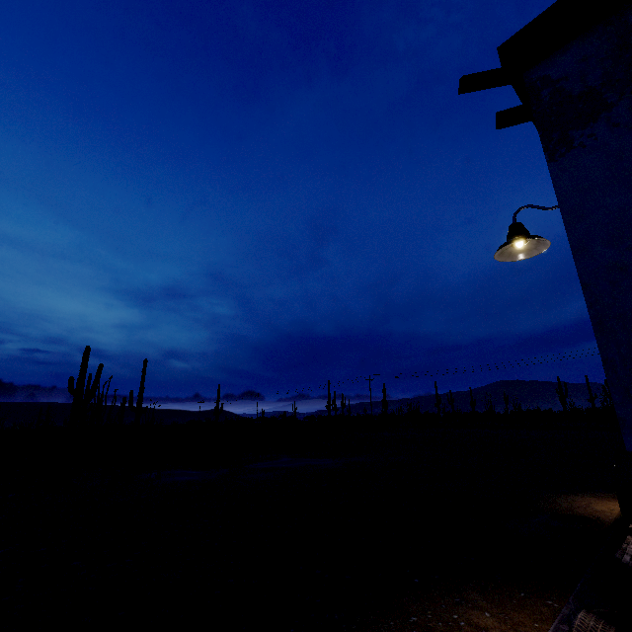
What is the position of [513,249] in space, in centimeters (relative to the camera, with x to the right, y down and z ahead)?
(197, -67, 315)

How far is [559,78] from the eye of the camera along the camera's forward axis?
194cm

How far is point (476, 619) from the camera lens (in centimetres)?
300

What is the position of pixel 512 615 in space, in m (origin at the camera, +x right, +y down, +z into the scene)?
(1.91, 2.91, 3.07)

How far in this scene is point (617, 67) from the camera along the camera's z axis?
68.0 inches

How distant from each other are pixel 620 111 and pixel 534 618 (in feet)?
13.8

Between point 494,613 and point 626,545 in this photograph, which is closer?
point 626,545

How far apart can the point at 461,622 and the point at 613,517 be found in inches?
196

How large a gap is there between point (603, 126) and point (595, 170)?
25 centimetres

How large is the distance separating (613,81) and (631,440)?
188 centimetres

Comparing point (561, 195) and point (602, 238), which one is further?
point (561, 195)

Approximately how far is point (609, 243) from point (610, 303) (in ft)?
1.04

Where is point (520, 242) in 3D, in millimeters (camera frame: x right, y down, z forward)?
(1962, -704, 3025)

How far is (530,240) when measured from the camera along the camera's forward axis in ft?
9.84

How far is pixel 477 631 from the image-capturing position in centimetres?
287

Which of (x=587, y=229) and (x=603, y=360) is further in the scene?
(x=587, y=229)

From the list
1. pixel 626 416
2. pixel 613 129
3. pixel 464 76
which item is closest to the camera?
pixel 626 416

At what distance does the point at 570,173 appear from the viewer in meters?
1.81

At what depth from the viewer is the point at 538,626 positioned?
290 cm

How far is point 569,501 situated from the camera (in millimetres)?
7059

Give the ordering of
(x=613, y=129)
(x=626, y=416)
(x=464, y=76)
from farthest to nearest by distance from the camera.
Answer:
(x=464, y=76)
(x=613, y=129)
(x=626, y=416)

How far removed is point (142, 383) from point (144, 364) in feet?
7.74

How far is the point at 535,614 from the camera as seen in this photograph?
3.08 meters
